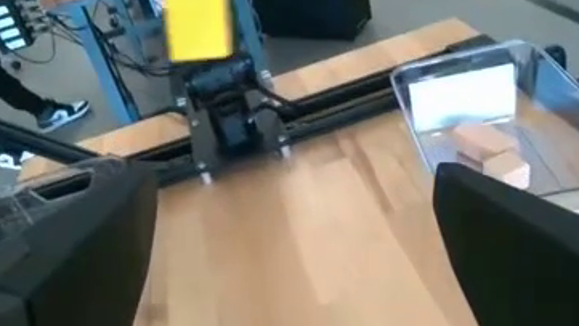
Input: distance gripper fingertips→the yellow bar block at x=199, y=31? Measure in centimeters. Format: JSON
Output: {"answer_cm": 16.5}
